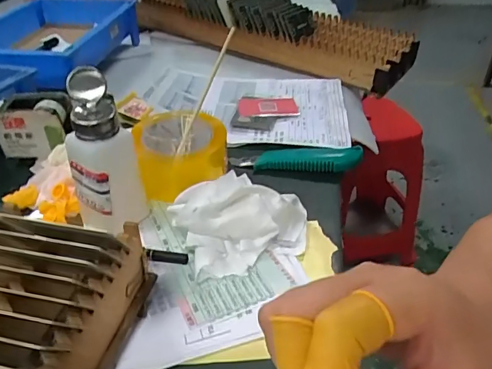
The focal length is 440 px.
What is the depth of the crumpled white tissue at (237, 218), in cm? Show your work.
Endpoints: (185, 245), (300, 200)
Actual size ≈ 11.7 cm
Size in the image = √((300 − 185)² + (245 − 200)²) = 123 px
Distance from the camera = focal length × actual size / size in the image = 440 × 11.7 / 123 = 41.9 cm
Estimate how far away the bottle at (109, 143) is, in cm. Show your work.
Endpoints: (80, 66), (118, 233)
Actual size ≈ 16.1 cm
Size in the image = √((118 − 80)² + (233 − 66)²) = 171 px
Distance from the camera = focal length × actual size / size in the image = 440 × 16.1 / 171 = 41.4 cm
